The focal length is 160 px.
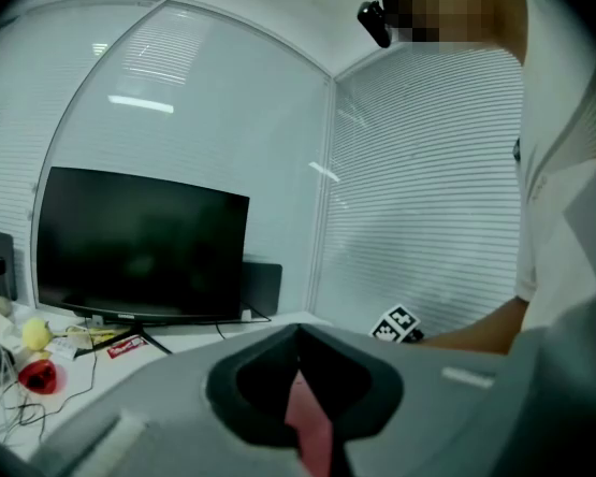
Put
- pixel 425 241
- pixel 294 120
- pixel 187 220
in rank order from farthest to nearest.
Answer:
pixel 294 120 > pixel 425 241 > pixel 187 220

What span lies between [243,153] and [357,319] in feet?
2.962

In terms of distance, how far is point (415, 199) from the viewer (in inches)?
21.83

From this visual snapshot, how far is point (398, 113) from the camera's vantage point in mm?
603

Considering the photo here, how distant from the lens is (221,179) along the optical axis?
1.988 feet

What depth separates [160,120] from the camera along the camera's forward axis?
1.393 feet

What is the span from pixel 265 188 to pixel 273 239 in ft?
0.786

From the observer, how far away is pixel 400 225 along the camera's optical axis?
591mm

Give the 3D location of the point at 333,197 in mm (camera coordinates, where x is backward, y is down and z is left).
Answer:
(-873, -228, -195)

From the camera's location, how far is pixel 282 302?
2.655 ft

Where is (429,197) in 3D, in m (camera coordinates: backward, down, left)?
(-0.516, -0.160, -0.495)

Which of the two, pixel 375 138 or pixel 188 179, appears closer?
pixel 188 179

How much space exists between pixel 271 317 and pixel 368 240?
1.901 feet

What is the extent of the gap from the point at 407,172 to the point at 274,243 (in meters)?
0.666

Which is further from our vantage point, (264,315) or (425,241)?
(264,315)

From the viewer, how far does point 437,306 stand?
434mm

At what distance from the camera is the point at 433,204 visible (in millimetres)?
502

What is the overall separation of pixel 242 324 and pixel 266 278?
8.88 inches

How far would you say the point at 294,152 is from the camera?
31.92 inches

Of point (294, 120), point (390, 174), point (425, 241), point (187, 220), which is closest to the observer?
point (187, 220)

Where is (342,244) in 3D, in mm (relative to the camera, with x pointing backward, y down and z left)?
(-795, 29, -220)

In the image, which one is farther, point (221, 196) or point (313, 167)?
point (313, 167)

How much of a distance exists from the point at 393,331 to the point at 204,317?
19.14 inches
